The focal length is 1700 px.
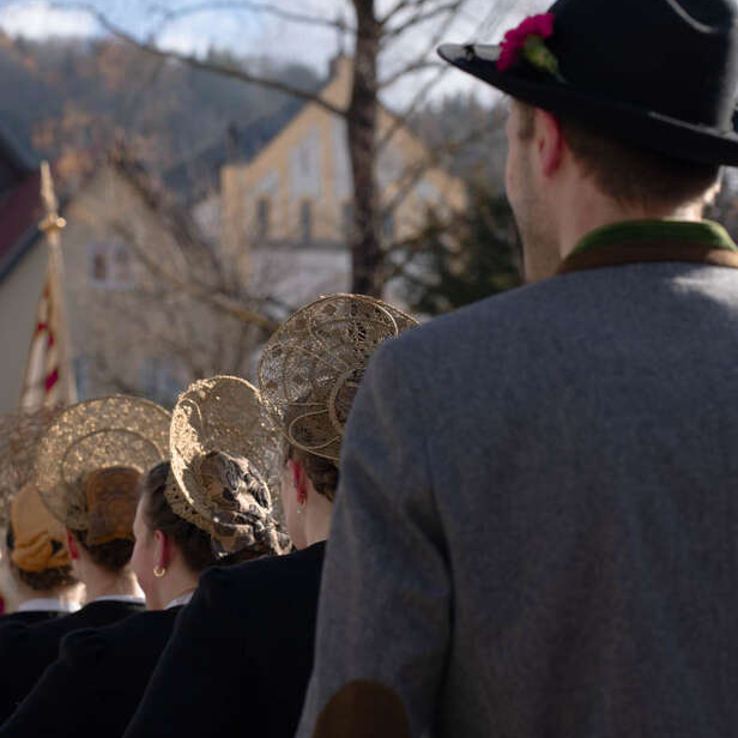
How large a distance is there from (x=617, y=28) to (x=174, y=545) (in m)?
1.93

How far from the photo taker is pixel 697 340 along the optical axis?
194 cm

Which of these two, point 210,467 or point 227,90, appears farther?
point 227,90

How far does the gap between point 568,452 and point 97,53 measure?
53.2 feet

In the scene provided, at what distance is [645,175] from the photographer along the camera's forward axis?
2.02 metres

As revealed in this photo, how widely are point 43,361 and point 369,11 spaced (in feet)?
10.7

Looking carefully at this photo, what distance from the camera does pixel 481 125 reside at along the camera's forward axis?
12815 millimetres

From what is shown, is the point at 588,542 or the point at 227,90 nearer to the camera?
the point at 588,542

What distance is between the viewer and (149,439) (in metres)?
4.84

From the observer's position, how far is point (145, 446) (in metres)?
4.84

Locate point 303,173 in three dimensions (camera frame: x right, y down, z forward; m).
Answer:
(-1.41, -4.23, 36.64)

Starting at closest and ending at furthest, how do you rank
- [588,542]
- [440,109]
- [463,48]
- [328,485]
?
[588,542] < [463,48] < [328,485] < [440,109]

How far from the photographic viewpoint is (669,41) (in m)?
2.04

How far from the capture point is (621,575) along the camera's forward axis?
1861 mm

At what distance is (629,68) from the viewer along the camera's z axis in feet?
6.69

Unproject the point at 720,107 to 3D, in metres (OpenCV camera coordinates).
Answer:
(0.42, -0.32, 2.06)

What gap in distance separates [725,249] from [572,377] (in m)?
0.30

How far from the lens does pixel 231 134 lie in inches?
891

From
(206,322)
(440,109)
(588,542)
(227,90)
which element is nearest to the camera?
(588,542)

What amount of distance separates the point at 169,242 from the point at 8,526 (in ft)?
47.9

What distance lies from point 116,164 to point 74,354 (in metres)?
11.6

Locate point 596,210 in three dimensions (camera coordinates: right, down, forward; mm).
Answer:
(270, -189, 2025)

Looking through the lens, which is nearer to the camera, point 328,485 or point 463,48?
point 463,48
